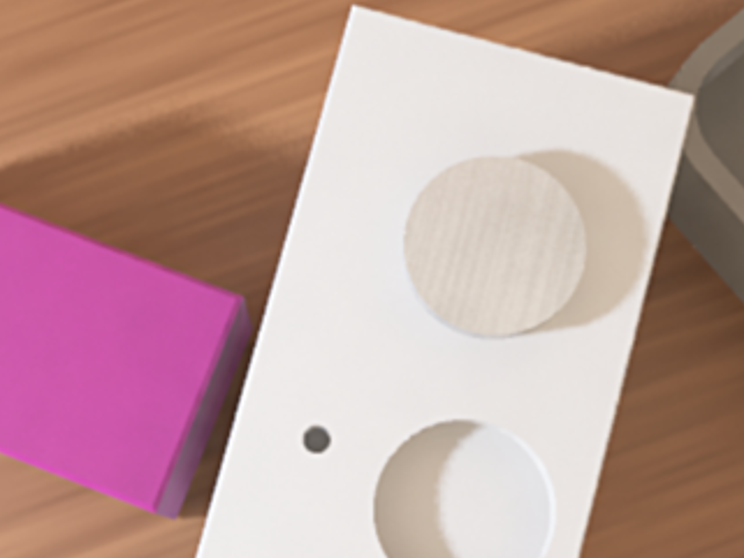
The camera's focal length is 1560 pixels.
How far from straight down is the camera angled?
11°
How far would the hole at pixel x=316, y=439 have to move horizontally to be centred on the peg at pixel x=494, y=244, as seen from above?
2.1in
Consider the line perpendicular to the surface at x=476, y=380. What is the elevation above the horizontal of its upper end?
90°
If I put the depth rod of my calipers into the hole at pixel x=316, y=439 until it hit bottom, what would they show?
0.3in
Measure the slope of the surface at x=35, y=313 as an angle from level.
0°
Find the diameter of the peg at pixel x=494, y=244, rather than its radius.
1.4in
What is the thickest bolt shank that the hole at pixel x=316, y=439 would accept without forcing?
0.2in
